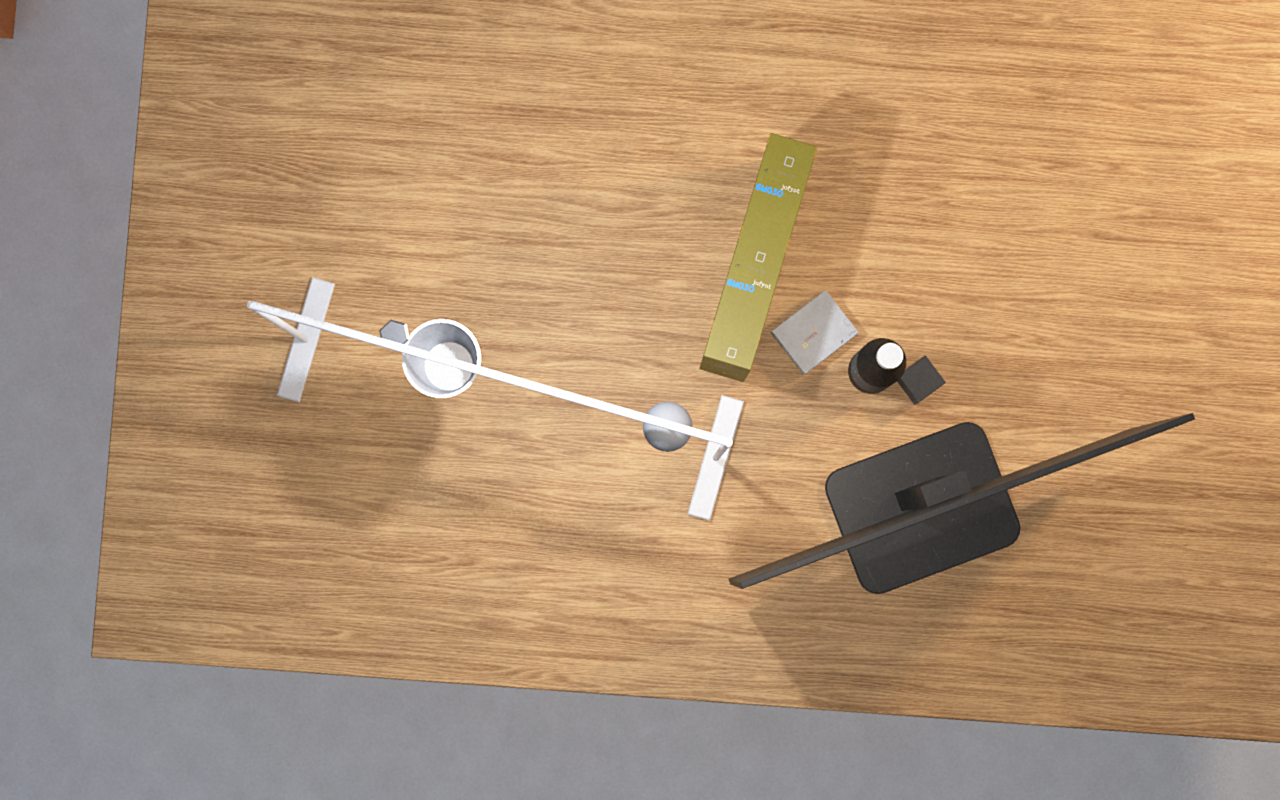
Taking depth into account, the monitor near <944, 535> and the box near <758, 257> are 46 cm apart.
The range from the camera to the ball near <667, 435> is 256 cm.
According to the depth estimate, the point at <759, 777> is 367 cm from the camera.
